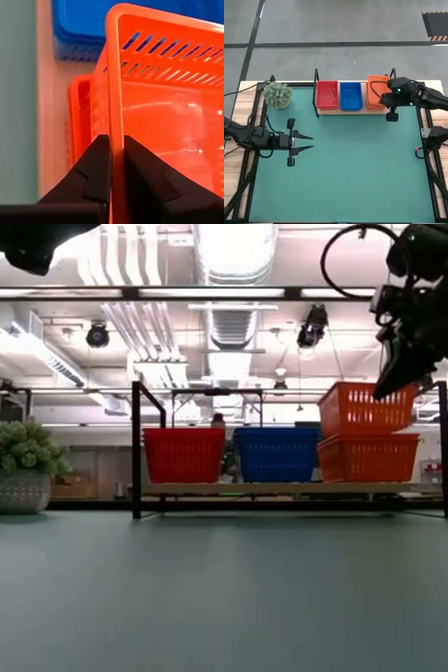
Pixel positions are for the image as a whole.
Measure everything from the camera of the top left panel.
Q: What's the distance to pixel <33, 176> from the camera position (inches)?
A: about 9.2 inches
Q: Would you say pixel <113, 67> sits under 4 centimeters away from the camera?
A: no
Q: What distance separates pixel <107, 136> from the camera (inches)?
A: about 4.0 inches
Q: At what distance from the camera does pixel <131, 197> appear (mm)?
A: about 85 millimeters
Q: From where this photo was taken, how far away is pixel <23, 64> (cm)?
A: about 25.4 centimeters
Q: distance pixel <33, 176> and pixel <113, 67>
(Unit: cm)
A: about 16.6 centimeters
